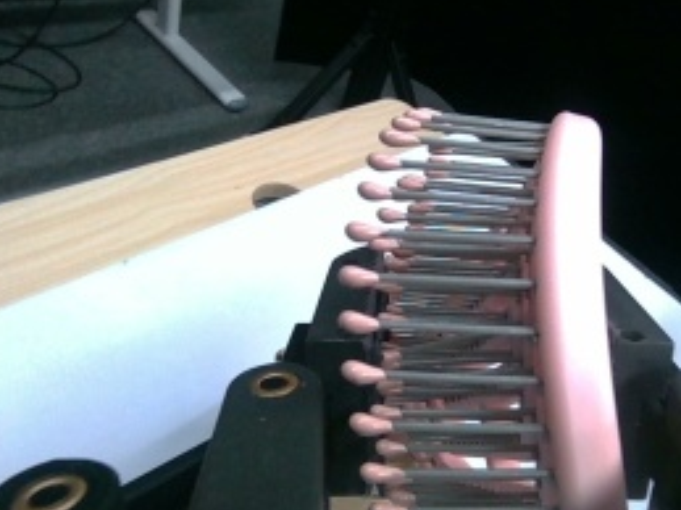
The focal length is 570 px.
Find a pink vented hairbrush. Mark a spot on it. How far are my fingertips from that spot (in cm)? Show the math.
Where the fingertips would meet: pixel (461, 295), depth ≈ 11.4 cm
Pink vented hairbrush: pixel (493, 421), depth ≈ 7.4 cm
Ahead = object depth - fingertip depth = 7.4 - 11.4 = -4.0 cm
Right of the fingertips ≈ 0.1 cm
Down from the fingertips ≈ 1.4 cm
Straight-line distance = √(ahead² + right² + down²) = √((-4.0)² + 0.1² + 1.4²) = 4.2 cm
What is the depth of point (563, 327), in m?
0.072
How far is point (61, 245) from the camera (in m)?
0.389
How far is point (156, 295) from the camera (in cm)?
36.3
